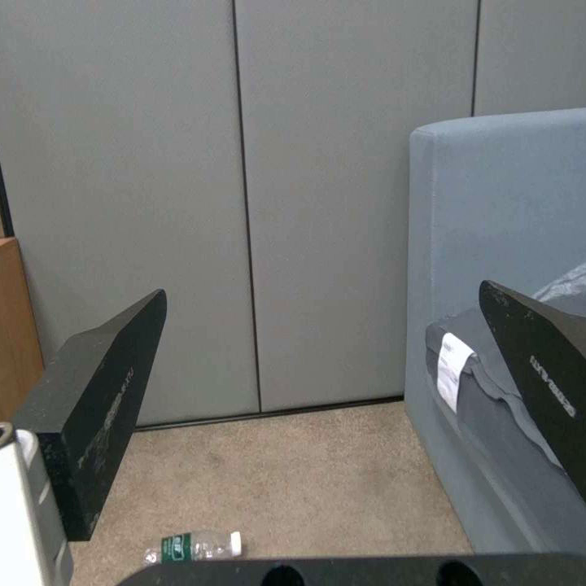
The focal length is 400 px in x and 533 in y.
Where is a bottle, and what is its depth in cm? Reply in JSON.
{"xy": [194, 545], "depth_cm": 69.5}
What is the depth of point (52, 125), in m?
0.743
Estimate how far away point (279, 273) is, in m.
0.891
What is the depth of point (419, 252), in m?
0.800
